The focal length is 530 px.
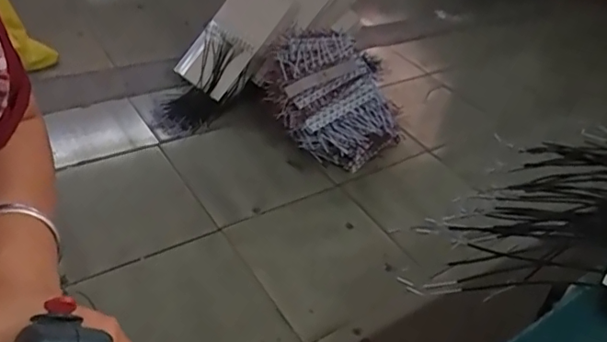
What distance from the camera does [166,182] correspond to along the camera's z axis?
1595 millimetres

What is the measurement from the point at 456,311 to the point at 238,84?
3.936ft

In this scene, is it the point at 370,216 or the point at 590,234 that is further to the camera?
the point at 370,216

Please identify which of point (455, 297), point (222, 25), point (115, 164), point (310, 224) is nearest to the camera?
point (455, 297)

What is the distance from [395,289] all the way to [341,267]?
0.547 feet

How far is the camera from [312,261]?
143.5 centimetres

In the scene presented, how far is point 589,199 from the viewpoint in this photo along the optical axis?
22.03 inches

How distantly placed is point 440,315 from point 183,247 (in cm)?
68.7

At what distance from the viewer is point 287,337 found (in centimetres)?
122.1

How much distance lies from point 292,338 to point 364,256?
339mm

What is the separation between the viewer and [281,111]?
180.0 cm

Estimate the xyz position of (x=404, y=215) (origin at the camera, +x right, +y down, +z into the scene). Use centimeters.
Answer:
(28.6, 12.7, 150.2)

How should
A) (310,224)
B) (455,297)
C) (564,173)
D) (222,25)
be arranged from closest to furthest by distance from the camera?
1. (564,173)
2. (455,297)
3. (310,224)
4. (222,25)

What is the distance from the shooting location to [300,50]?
1.83m

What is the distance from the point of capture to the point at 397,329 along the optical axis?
3.940ft

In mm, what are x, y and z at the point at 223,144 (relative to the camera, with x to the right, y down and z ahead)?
(-272, -90, 1806)

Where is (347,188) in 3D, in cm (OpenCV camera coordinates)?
(13.7, 5.6, 165.5)

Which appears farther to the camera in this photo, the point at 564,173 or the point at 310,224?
the point at 310,224

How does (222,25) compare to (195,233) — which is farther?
(222,25)

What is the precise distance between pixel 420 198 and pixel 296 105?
1.726ft

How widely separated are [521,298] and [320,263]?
570mm

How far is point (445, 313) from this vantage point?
1.16 m

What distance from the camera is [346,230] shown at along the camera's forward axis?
151.7 cm
